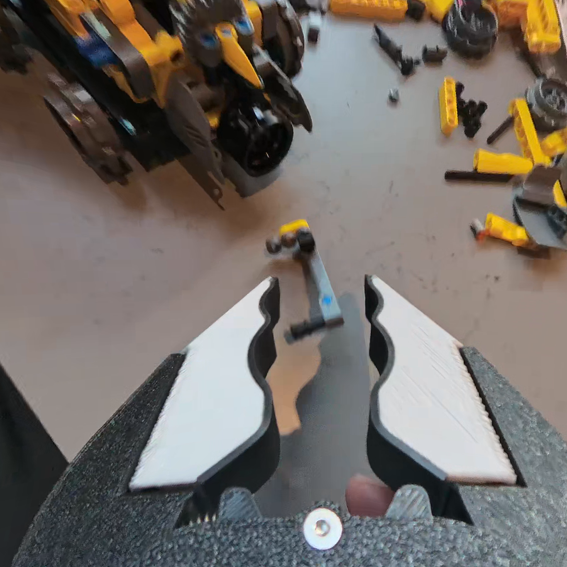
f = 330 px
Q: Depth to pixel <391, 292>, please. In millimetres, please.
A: 118 mm.
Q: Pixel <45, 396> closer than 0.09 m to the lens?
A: No.
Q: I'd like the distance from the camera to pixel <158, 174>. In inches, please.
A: 7.5 in.
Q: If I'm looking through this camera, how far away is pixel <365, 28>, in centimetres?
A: 24.4 cm.
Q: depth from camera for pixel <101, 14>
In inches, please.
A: 5.7 in.
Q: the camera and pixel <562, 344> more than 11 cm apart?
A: Yes.
